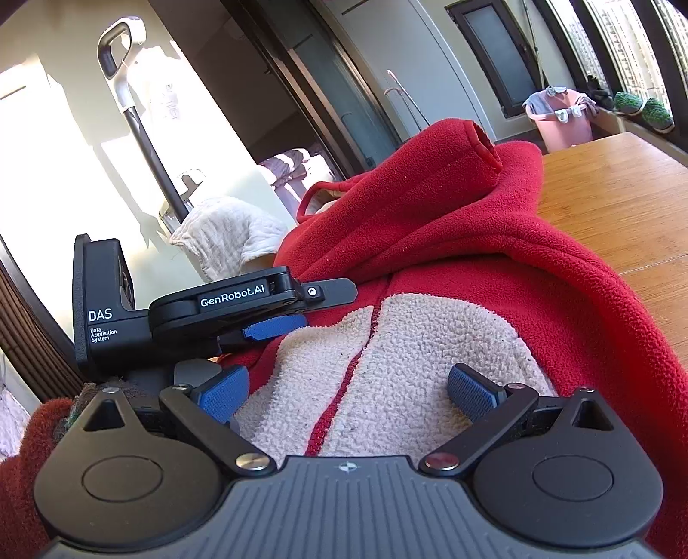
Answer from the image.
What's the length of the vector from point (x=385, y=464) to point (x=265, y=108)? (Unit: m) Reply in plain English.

The estimated distance from point (x=265, y=108) to point (x=385, y=464) is 2.02 m.

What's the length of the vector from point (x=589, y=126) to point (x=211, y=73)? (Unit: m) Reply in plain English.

The estimated distance from point (x=211, y=73) to point (x=589, y=126) is 2.30 m.

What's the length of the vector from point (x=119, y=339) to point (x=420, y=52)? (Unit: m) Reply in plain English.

The estimated distance from point (x=420, y=52) to point (x=119, y=339) is 2.44 m.

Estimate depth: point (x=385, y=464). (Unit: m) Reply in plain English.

The z-distance from the camera to point (x=385, y=464) is 0.06 m.

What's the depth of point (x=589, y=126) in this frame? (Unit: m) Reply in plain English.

Seen from the camera, point (x=589, y=126) lies at a depth of 1.24 m.

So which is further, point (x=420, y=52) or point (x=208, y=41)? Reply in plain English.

Comparing how far point (x=420, y=52) and point (x=208, y=41) are from the camera, the farther is point (x=420, y=52).

